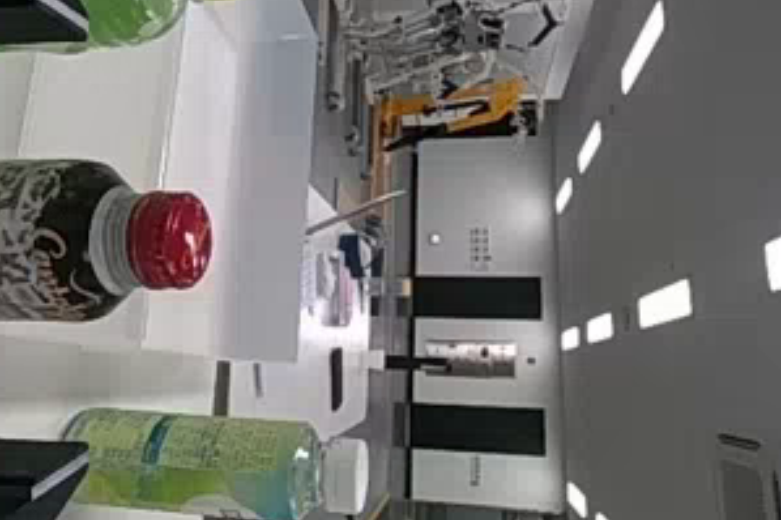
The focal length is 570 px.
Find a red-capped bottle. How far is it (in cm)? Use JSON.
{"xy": [3, 241], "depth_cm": 20.4}
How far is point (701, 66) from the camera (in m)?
4.120
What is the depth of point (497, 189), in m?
11.101
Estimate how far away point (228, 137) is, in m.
0.578
